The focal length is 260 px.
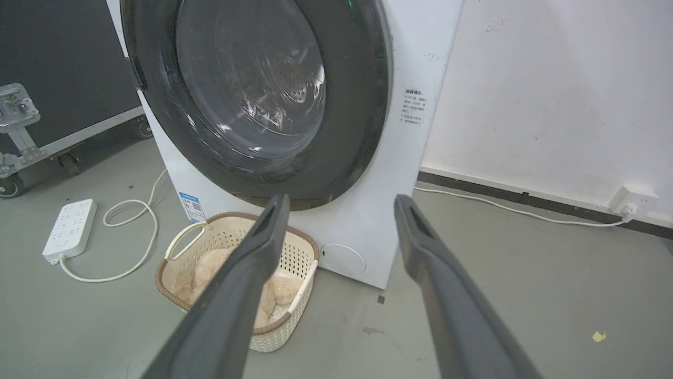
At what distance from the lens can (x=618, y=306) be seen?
614mm

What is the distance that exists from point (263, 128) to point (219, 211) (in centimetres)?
28.2

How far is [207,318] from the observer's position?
6.1 centimetres

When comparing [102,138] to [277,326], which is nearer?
[277,326]

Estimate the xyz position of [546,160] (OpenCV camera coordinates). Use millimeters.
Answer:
(685, -82, 820)

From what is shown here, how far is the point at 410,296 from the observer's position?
0.643m

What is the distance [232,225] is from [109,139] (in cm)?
112.5

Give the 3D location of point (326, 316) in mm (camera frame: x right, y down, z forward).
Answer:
(-20, 302, 598)

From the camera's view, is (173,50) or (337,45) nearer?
(337,45)

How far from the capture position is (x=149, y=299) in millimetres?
608

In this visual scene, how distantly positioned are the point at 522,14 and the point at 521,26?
2.7cm

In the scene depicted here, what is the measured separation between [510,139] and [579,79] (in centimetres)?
22.8

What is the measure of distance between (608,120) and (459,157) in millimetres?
409

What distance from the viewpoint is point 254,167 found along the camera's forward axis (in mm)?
508

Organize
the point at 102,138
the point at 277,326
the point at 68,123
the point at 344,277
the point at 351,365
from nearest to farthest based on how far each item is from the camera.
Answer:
the point at 277,326, the point at 351,365, the point at 344,277, the point at 68,123, the point at 102,138

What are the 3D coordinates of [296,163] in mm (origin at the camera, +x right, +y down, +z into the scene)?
(-69, -41, 464)

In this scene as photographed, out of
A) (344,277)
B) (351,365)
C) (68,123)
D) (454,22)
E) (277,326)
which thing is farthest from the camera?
(68,123)

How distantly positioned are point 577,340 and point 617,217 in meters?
0.520

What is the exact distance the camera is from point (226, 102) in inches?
21.38

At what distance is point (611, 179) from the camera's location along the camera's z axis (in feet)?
2.552

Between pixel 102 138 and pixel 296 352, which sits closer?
pixel 296 352

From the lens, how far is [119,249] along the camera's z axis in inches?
28.51

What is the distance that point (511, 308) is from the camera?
617 mm
